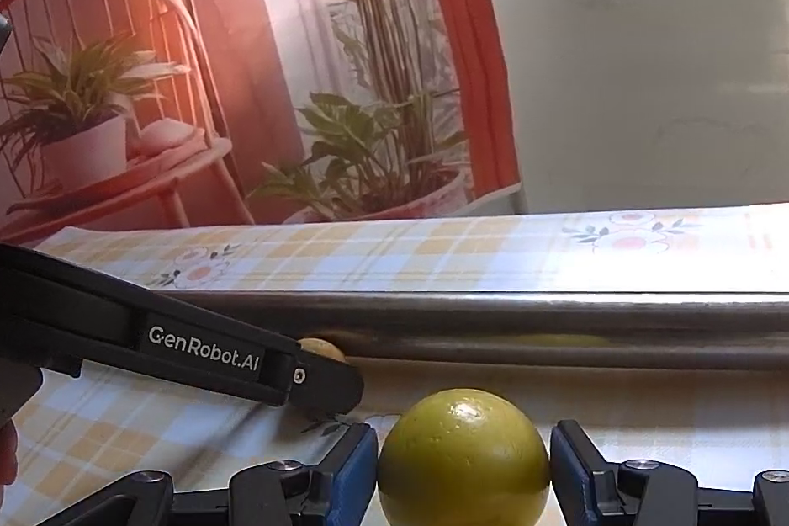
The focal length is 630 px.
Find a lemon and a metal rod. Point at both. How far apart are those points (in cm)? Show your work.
Lemon: pixel (462, 474), depth ≈ 12.9 cm
Metal rod: pixel (523, 330), depth ≈ 23.0 cm
Offset in the image plane ≈ 3.3 cm
Depth offset = 23.0 - 12.9 = 10.1 cm
Total distance = √(offset in the image plane² + depth offset²) = √(3.3² + 10.1²) = 10.6 cm
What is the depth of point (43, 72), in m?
0.732
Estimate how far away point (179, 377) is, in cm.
13.9
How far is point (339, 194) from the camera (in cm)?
103.5
